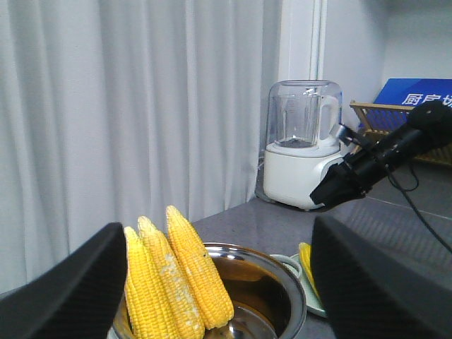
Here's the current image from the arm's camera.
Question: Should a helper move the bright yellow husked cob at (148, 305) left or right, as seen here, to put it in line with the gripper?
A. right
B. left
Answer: A. right

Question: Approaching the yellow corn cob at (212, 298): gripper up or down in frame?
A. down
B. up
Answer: A. down

